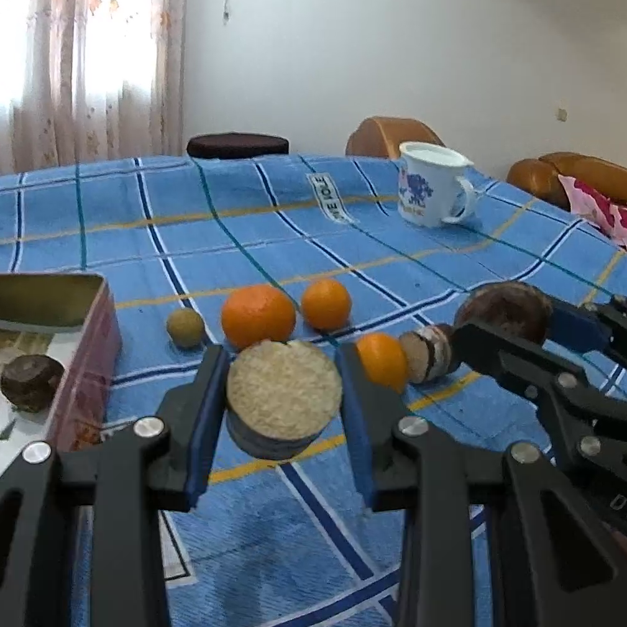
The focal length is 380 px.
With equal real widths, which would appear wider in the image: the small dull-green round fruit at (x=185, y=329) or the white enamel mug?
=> The small dull-green round fruit
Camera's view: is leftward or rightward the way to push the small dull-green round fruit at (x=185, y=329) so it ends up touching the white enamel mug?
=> Rightward
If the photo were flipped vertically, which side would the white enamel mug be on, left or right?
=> Right
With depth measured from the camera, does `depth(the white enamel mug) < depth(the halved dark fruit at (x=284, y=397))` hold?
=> No
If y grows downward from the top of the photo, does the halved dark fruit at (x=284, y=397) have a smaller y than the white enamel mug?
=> No
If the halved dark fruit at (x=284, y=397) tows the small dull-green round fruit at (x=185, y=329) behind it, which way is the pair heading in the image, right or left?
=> Right
